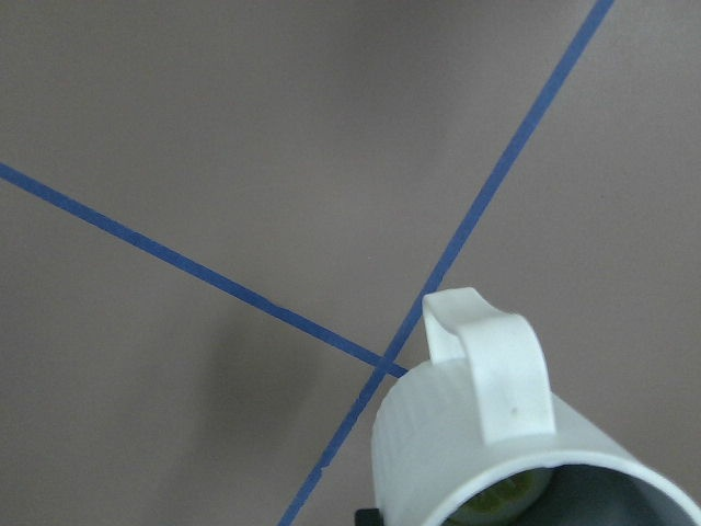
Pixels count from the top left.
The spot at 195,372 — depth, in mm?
388

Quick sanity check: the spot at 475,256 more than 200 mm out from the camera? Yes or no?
yes

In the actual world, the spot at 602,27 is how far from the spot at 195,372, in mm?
372

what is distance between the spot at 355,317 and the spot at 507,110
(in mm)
179

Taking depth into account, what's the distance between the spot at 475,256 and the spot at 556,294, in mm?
68

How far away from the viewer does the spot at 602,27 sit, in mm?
331

